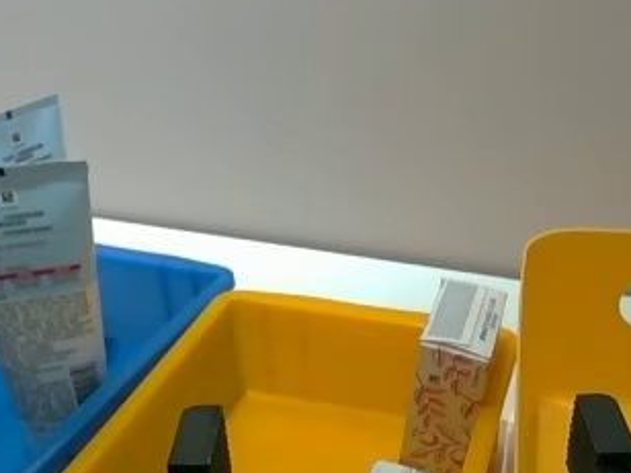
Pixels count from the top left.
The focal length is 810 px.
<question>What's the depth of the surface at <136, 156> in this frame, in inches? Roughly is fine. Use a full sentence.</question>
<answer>The surface at <136, 156> lies at roughly 28 in from the camera.</answer>
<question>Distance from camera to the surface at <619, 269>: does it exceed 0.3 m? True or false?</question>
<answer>true</answer>
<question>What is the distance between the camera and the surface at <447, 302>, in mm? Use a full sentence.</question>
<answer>Looking through the camera, the surface at <447, 302> is about 373 mm away.</answer>
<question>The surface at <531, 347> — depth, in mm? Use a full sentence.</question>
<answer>In this image, the depth of the surface at <531, 347> is roughly 439 mm.</answer>
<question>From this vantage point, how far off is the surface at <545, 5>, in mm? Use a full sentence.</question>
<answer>The depth of the surface at <545, 5> is 516 mm.</answer>
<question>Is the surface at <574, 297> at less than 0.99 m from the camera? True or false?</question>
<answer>true</answer>
